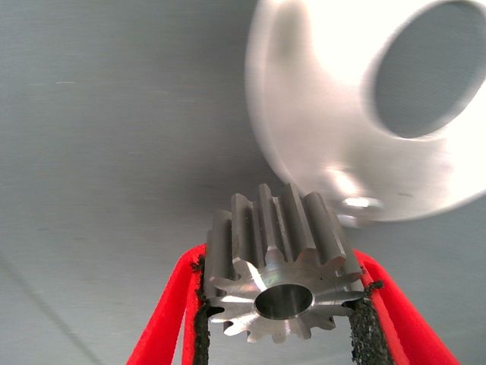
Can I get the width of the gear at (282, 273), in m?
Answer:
about 0.038 m
